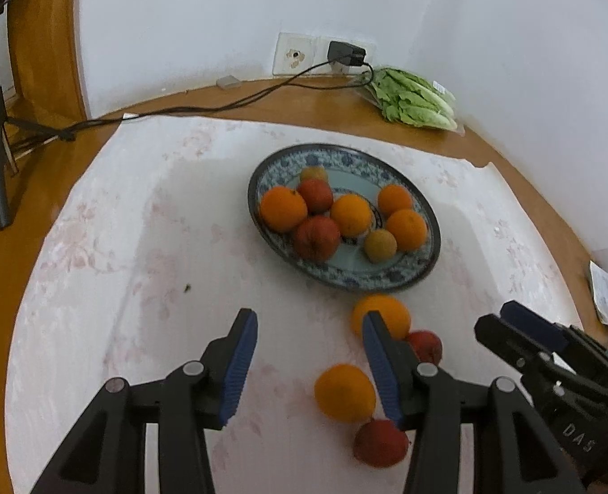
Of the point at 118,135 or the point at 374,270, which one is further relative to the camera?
the point at 118,135

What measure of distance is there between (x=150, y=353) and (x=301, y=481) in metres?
0.117

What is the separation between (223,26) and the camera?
31.3cm

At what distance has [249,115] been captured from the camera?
34.0 centimetres

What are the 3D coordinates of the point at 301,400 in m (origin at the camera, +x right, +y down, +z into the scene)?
(-0.002, 0.091, 0.146)

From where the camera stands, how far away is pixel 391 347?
0.293 ft

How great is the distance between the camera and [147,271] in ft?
0.568

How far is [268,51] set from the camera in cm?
39.5

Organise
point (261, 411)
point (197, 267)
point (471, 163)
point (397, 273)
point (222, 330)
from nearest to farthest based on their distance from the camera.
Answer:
point (261, 411) → point (222, 330) → point (197, 267) → point (397, 273) → point (471, 163)

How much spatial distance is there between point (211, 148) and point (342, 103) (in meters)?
0.265

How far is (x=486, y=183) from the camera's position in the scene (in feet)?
1.196

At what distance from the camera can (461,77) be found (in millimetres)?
505

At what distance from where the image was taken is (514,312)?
149 millimetres

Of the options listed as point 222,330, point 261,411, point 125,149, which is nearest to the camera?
point 261,411

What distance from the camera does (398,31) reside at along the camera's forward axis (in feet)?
1.645

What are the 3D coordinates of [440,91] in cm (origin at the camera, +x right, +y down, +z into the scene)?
(27.2, -31.4, 43.9)

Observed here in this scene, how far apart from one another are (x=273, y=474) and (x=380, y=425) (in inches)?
2.62

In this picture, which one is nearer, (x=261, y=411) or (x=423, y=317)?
(x=261, y=411)

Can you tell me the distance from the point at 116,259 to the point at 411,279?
224 millimetres

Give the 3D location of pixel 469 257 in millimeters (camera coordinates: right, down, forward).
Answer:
(174, 11, 253)

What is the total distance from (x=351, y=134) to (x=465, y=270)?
0.238 metres

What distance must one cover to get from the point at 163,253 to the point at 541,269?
431 millimetres

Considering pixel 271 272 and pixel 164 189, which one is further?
pixel 164 189
